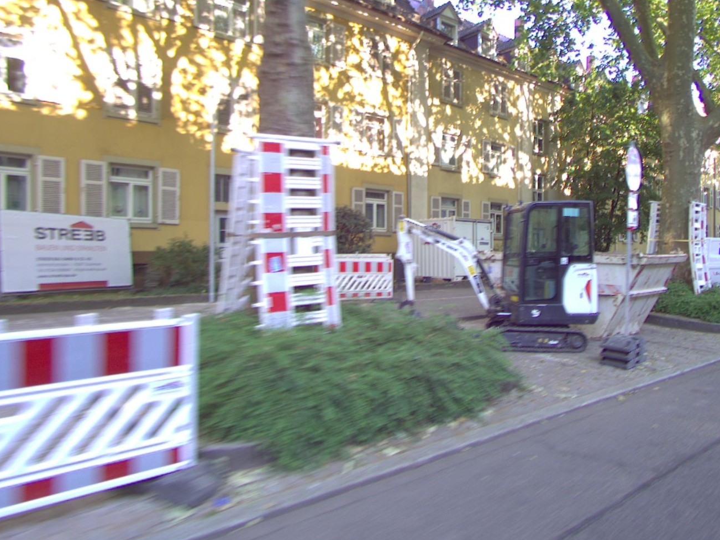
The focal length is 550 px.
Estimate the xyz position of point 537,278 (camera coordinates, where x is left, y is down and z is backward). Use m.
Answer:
(-2.95, 0.13, -8.96)

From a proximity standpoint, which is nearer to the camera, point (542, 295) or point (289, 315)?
point (289, 315)

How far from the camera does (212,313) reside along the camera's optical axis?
6.37 metres

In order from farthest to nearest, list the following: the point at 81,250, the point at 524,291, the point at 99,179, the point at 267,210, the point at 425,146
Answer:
the point at 425,146 > the point at 99,179 > the point at 81,250 > the point at 524,291 > the point at 267,210

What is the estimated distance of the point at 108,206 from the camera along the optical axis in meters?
15.5

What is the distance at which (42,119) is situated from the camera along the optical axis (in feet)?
47.6

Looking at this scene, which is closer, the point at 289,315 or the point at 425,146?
the point at 289,315

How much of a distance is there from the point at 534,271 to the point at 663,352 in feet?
7.32

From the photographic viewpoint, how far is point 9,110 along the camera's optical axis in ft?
46.2

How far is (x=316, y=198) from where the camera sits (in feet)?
64.3

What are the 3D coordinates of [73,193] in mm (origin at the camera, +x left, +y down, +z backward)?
(7635, -1979, -15009)

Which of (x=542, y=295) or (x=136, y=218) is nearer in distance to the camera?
(x=542, y=295)

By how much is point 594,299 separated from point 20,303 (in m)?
10.9

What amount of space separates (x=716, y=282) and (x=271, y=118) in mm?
11882

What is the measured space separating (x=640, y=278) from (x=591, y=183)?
992 inches

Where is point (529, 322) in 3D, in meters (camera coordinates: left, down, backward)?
(-2.72, 0.81, -8.71)

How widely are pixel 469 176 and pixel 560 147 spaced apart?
7.95 m

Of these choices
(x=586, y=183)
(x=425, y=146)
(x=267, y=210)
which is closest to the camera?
(x=267, y=210)

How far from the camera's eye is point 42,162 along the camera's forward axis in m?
14.5

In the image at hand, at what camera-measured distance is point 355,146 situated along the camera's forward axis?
67.5ft

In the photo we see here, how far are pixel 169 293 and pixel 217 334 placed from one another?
923 centimetres

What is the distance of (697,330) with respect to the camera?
33.4 ft

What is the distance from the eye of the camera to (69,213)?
1496 centimetres
